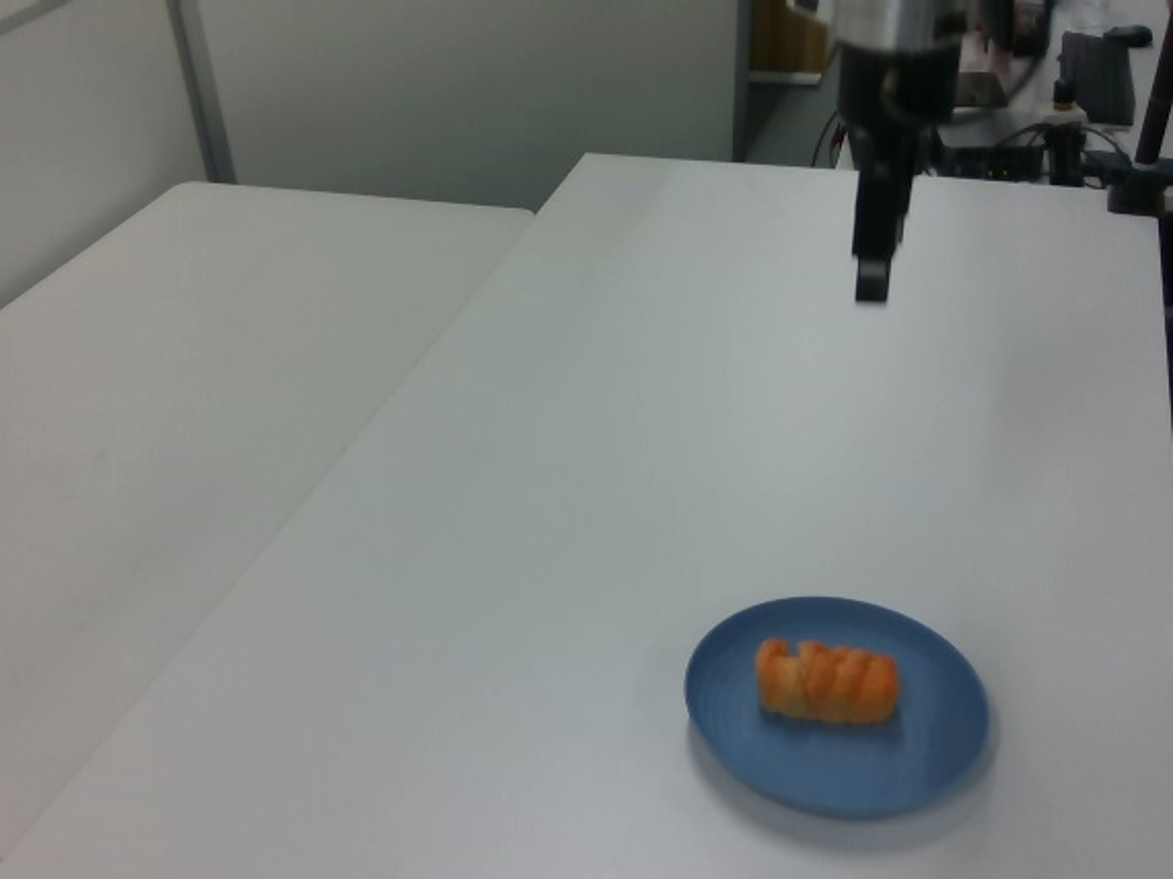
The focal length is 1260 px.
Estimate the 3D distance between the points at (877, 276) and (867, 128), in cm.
9.8
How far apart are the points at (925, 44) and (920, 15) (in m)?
0.02
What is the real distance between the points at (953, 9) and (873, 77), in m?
0.06
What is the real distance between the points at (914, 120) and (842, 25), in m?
0.07
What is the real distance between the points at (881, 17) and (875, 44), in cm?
1.7
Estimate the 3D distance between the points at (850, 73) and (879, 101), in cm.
2.7
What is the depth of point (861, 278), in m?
0.85
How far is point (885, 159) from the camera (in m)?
0.82
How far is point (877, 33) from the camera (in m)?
0.77
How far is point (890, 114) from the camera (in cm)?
79.9
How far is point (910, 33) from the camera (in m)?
0.76
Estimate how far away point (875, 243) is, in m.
0.82
